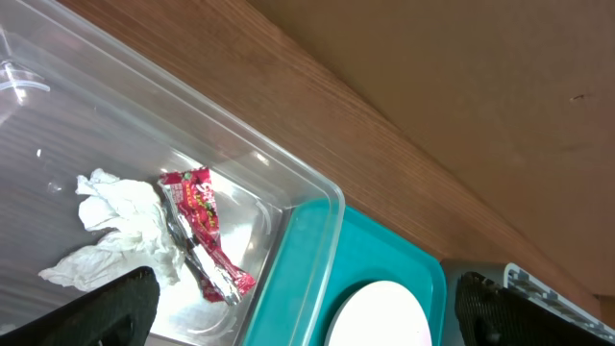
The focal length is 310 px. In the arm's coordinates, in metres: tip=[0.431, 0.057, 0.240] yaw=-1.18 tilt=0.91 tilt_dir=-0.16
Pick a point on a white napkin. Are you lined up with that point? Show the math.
White napkin: pixel (120, 227)
Spot straight below the gripper: (164, 269)
Offset right in the image ≈ -0.040 m
Offset up in the image ≈ 0.035 m
Image right, in the arm's axes = (cos(yaw), sin(yaw)) = (cos(-1.18), sin(-1.18)) = (0.381, -0.925)
Image up, in the arm's axes = (-sin(yaw), cos(yaw)) = (0.925, 0.381)
Move = offset right × image right + offset up × image up = -0.040 × (0.381, -0.925) + 0.035 × (0.925, 0.381) = (0.017, 0.050) m
Target = tip + move = (0.431, 0.057) + (0.017, 0.050) = (0.448, 0.107) m
Length of the move = √(0.017² + 0.050²) = 0.053 m
Lined up (within 0.02 m)? 0.053 ≥ 0.02, so no
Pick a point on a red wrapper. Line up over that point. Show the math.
Red wrapper: pixel (201, 227)
Spot straight below the gripper: (164, 269)
Offset right in the image ≈ 0.023 m
Offset up in the image ≈ 0.037 m
Image right, in the arm's axes = (cos(yaw), sin(yaw)) = (cos(-1.18), sin(-1.18)) = (0.381, -0.925)
Image up, in the arm's axes = (-sin(yaw), cos(yaw)) = (0.925, 0.381)
Move = offset right × image right + offset up × image up = 0.023 × (0.381, -0.925) + 0.037 × (0.925, 0.381) = (0.043, -0.007) m
Target = tip + move = (0.431, 0.057) + (0.043, -0.007) = (0.474, 0.050) m
Length of the move = √(0.043² + (-0.007)²) = 0.044 m
Lined up before moving (within 0.02 m)? 0.044 ≥ 0.02, so no
